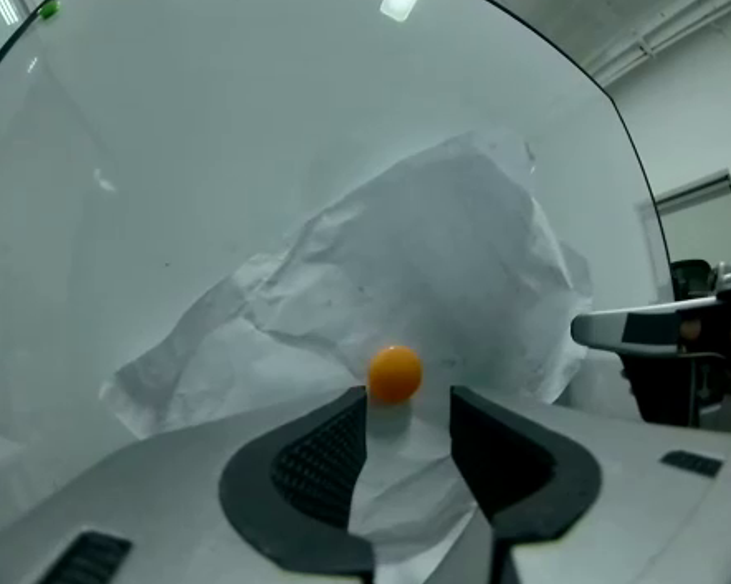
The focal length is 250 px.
The point at column 199, row 406 lies at roughly 107 mm from the camera.
The estimated depth of the magnet at column 396, row 374 from the camera is 127 mm.
In the depth comparison of the point at column 483, row 43 and the point at column 485, row 210, the closer one is the point at column 485, row 210.
The depth of the point at column 376, row 260 is 137 mm.
The point at column 482, row 136 sits 175 mm from the camera.
From where the picture was taken, the point at column 407, row 96 is about 160 mm away.
The camera is separated from the point at column 295, row 277 by 126 mm.
